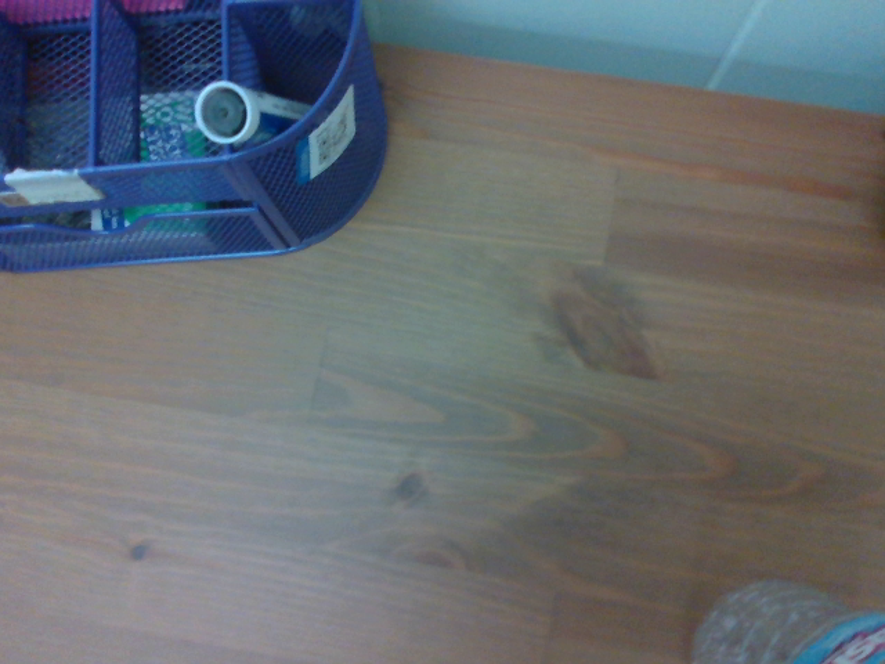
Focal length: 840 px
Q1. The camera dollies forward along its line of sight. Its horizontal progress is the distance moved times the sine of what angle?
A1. 8 degrees.

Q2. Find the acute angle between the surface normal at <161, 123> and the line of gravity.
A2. 12 degrees.

